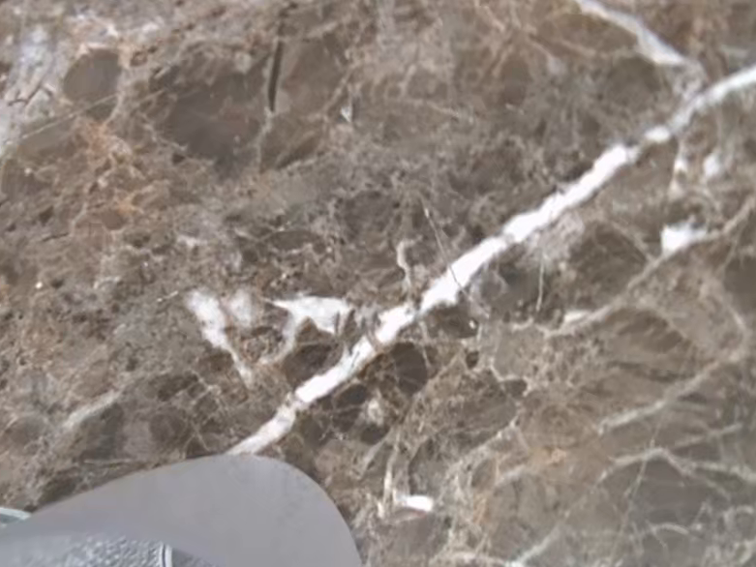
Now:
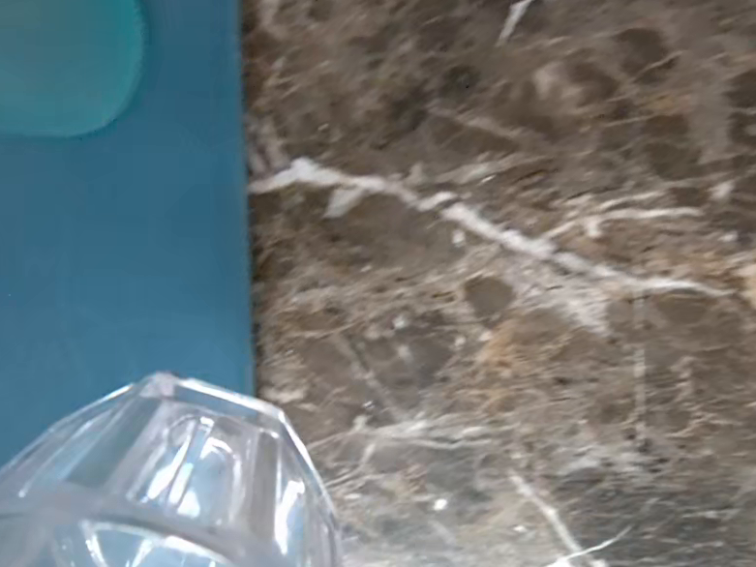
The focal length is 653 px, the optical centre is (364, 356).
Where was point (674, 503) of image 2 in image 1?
out of view
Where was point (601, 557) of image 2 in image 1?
out of view
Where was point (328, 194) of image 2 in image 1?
out of view
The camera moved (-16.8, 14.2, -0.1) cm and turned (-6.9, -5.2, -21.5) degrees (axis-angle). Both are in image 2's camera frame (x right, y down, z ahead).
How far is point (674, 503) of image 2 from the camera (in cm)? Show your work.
In image 1: out of view, so can't triangulate
Depth ≈ 21.9 cm
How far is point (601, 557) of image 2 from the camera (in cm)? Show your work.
In image 1: out of view, so can't triangulate
Depth ≈ 22.6 cm
